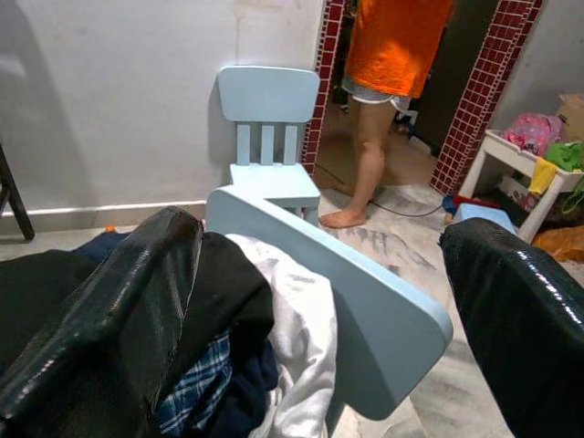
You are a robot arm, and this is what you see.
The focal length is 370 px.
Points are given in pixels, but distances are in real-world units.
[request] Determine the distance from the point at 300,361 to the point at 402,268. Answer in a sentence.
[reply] Taking depth into account, the point at 300,361 and the point at 402,268 are 120.2 centimeters apart.
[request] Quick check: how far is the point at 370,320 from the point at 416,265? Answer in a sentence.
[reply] Between the point at 370,320 and the point at 416,265, the distance is 116.2 centimeters.
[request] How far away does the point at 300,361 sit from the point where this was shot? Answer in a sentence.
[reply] Along the camera's viewing axis, the point at 300,361 is 35.2 centimeters out.
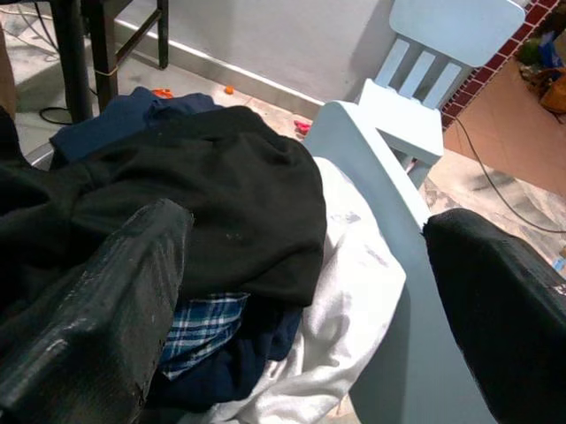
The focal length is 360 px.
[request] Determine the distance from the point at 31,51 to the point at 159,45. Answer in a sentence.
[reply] Taking depth into account, the point at 31,51 and the point at 159,45 are 40.6 centimeters apart.
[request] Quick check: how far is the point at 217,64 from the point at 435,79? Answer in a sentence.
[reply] Between the point at 217,64 and the point at 435,79, the distance is 78.1 centimeters.
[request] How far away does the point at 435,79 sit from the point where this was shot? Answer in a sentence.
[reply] Along the camera's viewing axis, the point at 435,79 is 118.9 centimeters out.
